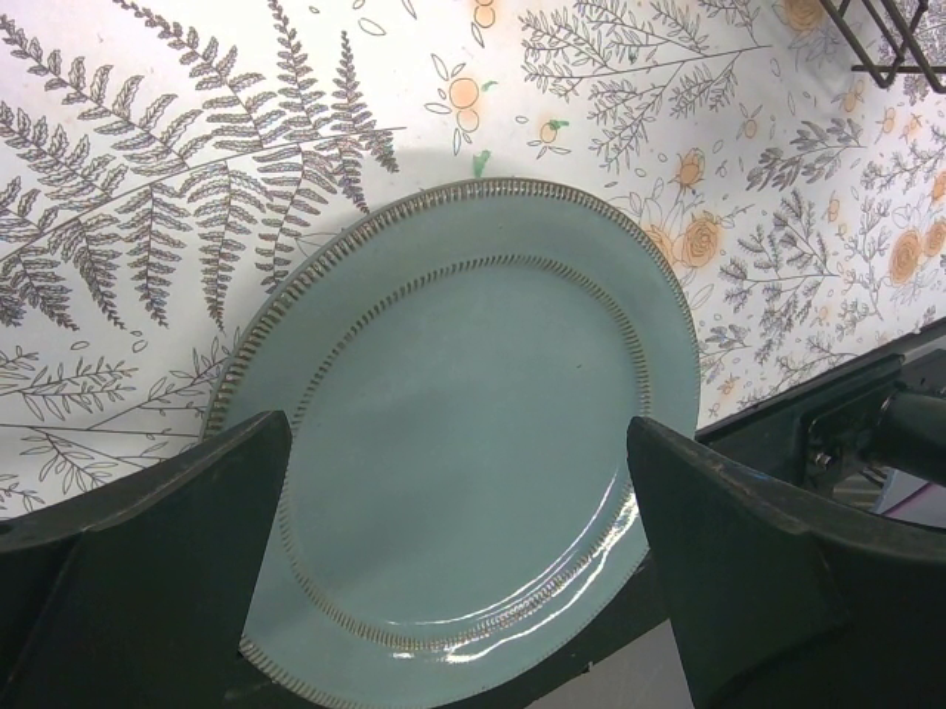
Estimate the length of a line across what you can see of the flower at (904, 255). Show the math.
Actual span ≈ 4.1 cm
Endpoints: (895, 285), (914, 228)
Span in pixels = √((914 - 895)² + (285 - 228)²) = 60 px
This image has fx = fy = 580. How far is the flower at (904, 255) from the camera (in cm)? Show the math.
Depth = focal length × actual span / span in pixels = 580 × 4.1 / 60 = 39.6 cm
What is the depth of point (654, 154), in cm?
27.6
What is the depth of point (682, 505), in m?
0.113
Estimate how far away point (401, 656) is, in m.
0.235
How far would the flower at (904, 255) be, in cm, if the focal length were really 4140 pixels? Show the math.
Depth = focal length × actual span / span in pixels = 4140 × 4.1 / 60 = 282.9 cm
